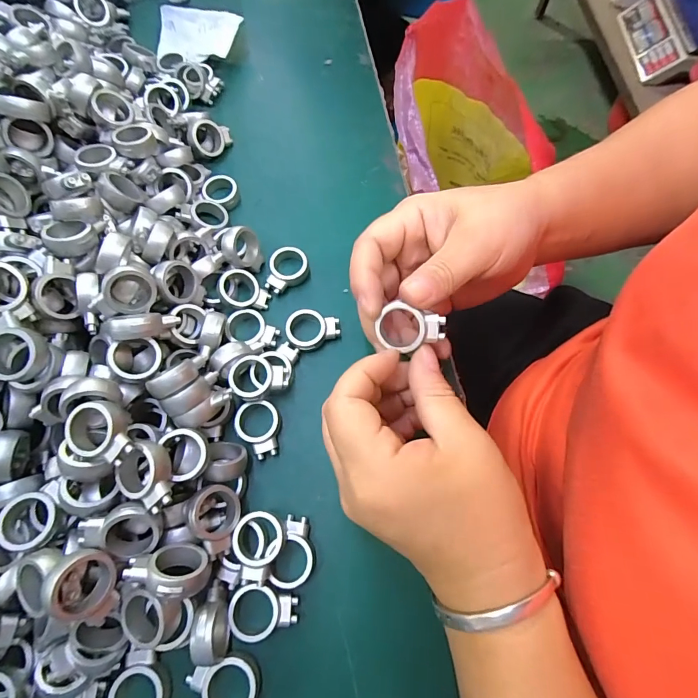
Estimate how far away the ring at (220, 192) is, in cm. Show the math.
Edge pixels: (201, 192), (239, 192)
True size ≈ 2.8 cm
Size in pixels = 239 − 201 = 38 px
Focal length ≈ 400 px
Depth = focal length × true size ÷ size in pixels = 400 × 2.8 ÷ 38 = 29.5 cm
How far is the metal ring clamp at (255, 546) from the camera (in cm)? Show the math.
Edge pixels: (262, 511), (262, 582)
True size ≈ 3.7 cm
Size in pixels = 582 − 511 = 71 px
Depth = focal length × true size ÷ size in pixels = 400 × 3.7 ÷ 71 = 20.8 cm
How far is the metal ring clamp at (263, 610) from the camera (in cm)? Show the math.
Edge pixels: (227, 614), (298, 614)
True size ≈ 3.5 cm
Size in pixels = 298 − 227 = 71 px
Depth = focal length × true size ÷ size in pixels = 400 × 3.5 ÷ 71 = 19.7 cm
